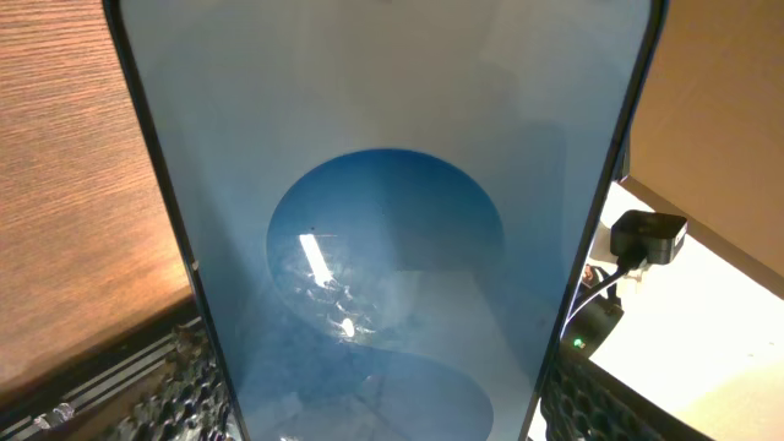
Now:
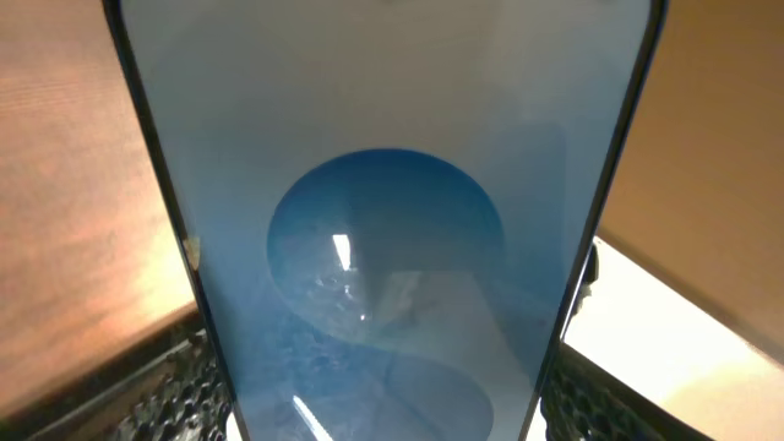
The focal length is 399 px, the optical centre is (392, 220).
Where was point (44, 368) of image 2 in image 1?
[99, 315]
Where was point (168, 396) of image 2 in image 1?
on the gripper
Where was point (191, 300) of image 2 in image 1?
hidden
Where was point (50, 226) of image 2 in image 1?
[98, 174]
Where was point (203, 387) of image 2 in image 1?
on the gripper
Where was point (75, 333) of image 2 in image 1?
[125, 284]
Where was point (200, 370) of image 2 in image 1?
on the gripper
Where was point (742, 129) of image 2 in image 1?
out of view
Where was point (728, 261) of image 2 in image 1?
out of view
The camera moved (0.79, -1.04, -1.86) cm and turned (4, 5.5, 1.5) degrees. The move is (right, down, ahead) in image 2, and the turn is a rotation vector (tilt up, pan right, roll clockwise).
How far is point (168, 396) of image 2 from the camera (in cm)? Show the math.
Match in image 1: it moves with the camera, so can't triangulate
Depth ≈ 7.2 cm
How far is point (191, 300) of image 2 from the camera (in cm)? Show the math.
Match in image 1: hidden, so can't triangulate
Depth ≈ 37.4 cm
